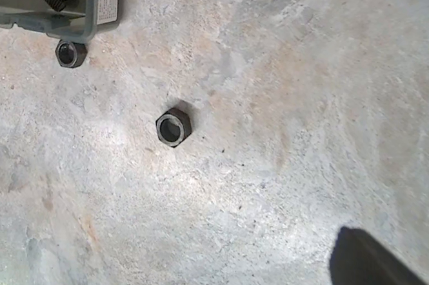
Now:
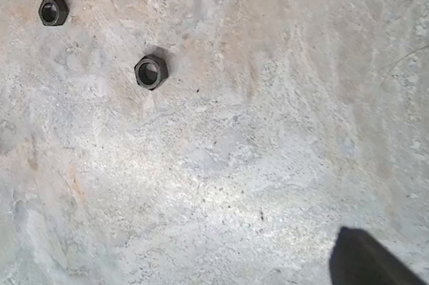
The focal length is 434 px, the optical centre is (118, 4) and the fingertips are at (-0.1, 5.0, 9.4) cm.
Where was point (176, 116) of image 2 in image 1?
[199, 174]
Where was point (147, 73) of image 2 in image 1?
[170, 127]
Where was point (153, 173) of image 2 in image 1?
[172, 230]
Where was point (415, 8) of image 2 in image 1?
out of view
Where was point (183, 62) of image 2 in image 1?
[208, 119]
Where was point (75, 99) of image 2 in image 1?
[92, 143]
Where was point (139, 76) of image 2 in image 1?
[160, 130]
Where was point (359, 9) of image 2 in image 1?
[406, 86]
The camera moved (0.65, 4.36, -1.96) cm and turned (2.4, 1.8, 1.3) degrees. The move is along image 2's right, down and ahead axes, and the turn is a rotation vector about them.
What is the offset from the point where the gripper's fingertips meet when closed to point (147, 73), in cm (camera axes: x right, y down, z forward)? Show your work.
Match in image 1: (170, 127)
Lens distortion: small
Corrected for the turn = (170, 127) rotated by (-2.4, -1.8, -1.3) degrees = (160, 145)
Parallax in y = 145 - 73 = 72 px
Pixels from centre = 145 - 4 = 141 px
Depth = (focal length * move down - pixels from centre * move ahead) / parallax = (434 * 4.36 - 141 * (-1.96)) / 72 = (1892.24 - (-276.36)) / 72 = 2168.6 / 72 = 30.1 cm
Right of the camera ≈ 2.0 cm
Down from the camera ≈ 4.4 cm
From the fingertips = (right, down, depth) - fingertips = (2.0, 4.4, 30.1) - (-0.1, 5.0, 9.4) = (2.1, -0.6, 20.7) cm
If I closed now, would that point be between the fingertips? no
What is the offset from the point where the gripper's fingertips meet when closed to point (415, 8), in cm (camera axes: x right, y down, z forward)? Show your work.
Match in image 1: out of view, so can't triangulate
Depth by eye ≈ 23.8 cm
Right of the camera = (x - centre x) * depth / focal length = (415 - 118) * 23.8 / 434 = 16.3 cm
Down from the camera = (y - centre y) * depth / focal length = (8 - 4) * 23.8 / 434 = 0.2 cm
From the fingertips = (right, down, depth) - fingertips = (16.3, 0.2, 23.8) - (-0.1, 5.0, 9.4) = (16.4, -4.8, 14.4) cm
If I closed now, would that point be between the fingertips? no
